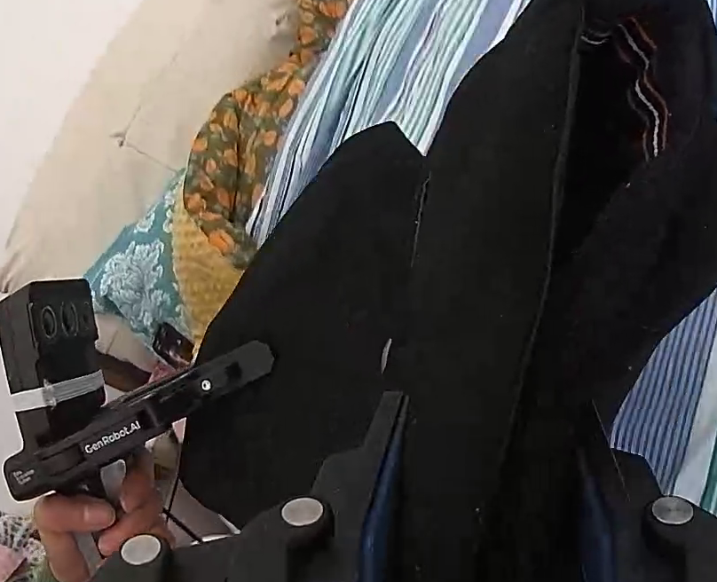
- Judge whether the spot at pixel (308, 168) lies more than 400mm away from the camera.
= Yes
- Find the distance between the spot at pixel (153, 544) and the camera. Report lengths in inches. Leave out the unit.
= 3.0
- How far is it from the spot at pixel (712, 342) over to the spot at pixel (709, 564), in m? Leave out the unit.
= 0.189
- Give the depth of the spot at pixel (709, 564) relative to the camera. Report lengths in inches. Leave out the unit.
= 2.1
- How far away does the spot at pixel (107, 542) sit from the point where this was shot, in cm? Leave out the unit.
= 24.8
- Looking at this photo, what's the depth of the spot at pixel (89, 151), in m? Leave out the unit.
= 1.076
